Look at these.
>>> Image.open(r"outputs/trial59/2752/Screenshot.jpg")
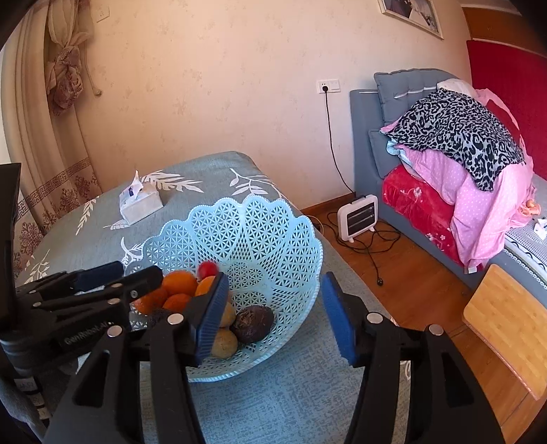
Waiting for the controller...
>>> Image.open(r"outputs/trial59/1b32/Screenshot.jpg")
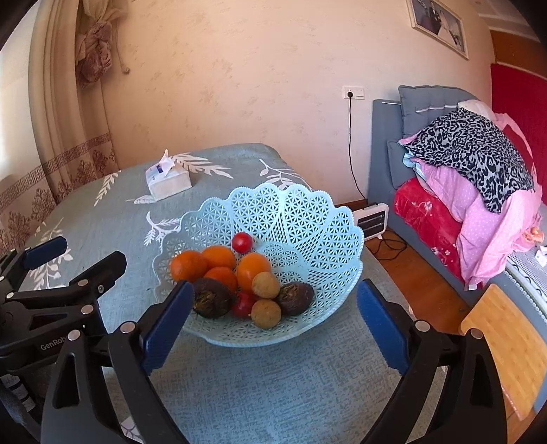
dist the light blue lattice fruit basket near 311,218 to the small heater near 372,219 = 117.2 cm
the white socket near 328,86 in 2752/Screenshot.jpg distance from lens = 118.2 cm
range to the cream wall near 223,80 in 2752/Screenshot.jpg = 99.0 cm
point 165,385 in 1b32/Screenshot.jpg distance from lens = 13.2 cm
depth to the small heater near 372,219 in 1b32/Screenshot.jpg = 128.2 cm
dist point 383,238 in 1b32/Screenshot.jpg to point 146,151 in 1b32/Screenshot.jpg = 161.9 cm
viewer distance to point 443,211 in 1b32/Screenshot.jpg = 93.1 cm
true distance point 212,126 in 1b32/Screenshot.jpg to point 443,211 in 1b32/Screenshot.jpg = 138.4 cm
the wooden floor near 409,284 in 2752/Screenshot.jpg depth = 95.5 cm
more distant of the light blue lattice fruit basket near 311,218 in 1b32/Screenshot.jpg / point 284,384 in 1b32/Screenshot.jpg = the light blue lattice fruit basket near 311,218 in 1b32/Screenshot.jpg
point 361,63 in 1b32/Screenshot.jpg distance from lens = 108.3 cm
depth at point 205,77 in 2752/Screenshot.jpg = 95.1 cm
